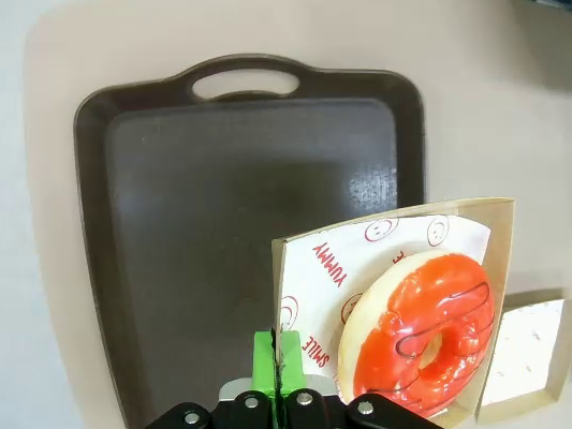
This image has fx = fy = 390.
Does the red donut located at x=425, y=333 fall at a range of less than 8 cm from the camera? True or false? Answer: False.
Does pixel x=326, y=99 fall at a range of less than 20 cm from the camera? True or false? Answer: False.
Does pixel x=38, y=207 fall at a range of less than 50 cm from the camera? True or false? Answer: True.
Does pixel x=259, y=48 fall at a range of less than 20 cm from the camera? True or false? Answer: False.
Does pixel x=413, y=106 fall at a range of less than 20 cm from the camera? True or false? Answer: False.
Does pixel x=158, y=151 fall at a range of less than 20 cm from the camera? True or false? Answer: False.
